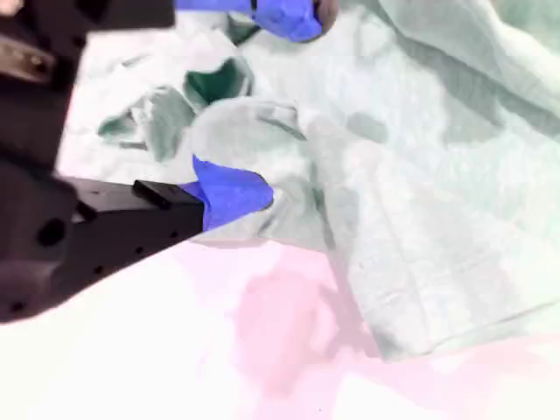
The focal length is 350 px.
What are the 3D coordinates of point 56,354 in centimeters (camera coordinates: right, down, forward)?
(-18.2, 11.3, 27.5)

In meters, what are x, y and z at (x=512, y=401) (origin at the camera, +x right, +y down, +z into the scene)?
(0.067, 0.055, 0.100)

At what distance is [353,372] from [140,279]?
14.6 cm

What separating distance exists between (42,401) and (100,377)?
95 mm

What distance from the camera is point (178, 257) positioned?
0.642 feet

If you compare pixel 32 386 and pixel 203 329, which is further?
pixel 32 386

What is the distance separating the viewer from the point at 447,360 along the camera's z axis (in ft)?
0.36

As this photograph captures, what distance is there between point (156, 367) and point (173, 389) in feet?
0.06

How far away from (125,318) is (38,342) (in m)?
0.14

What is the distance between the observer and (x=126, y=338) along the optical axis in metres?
0.22

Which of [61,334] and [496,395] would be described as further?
[61,334]

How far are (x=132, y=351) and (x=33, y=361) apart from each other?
15.5cm

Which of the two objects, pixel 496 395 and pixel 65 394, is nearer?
pixel 496 395

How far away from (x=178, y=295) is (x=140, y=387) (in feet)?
0.22

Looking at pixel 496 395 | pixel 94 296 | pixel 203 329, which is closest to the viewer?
pixel 496 395

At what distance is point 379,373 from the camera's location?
12.3cm

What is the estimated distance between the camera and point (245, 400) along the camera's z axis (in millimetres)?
159

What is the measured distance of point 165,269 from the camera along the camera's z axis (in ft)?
0.66

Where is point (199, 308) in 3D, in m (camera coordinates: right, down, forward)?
(-0.044, 0.049, 0.182)

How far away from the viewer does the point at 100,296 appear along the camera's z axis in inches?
9.62

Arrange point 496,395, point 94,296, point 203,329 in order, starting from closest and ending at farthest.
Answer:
1. point 496,395
2. point 203,329
3. point 94,296

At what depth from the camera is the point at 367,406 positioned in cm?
12.5

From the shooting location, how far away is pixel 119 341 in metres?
0.22
